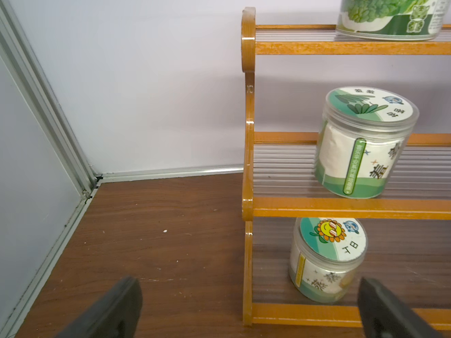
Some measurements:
Taking its longest dimension, the white-lidded jar at <369, 117> measures about 0.110m.
From the white-lidded jar at <369, 117> to the sunflower jar at <330, 243> it is 0.138m.
In the comparison between the sunflower jar at <330, 243> and the white-lidded jar at <369, 117>, the closer to the camera is the white-lidded jar.
